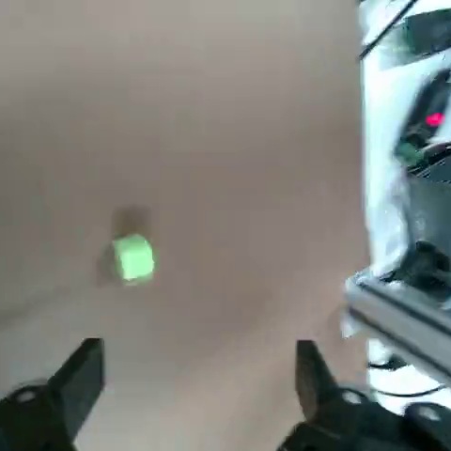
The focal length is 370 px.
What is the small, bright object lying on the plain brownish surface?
It appears to be a green cube.
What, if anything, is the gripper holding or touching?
The gripper does not appear to be holding or touching anything.
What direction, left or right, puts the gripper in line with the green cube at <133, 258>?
Left
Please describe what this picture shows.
The picture shows a blurry view from above of a plain brownish surface with a small bright green block on it, two dark gripper fingers at the bottom edge, and assorted dark equipment and cables along the right side.
